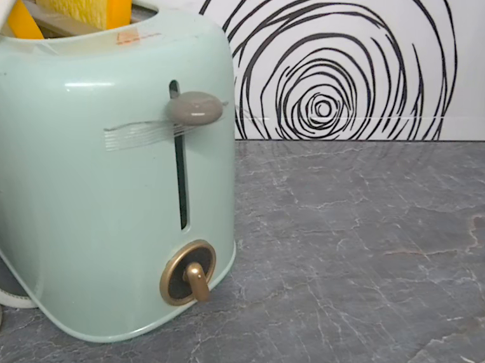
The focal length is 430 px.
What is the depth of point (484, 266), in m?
0.318
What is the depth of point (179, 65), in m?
0.202
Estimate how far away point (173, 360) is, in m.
0.256
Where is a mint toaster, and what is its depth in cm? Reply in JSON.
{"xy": [96, 134], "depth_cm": 19.4}
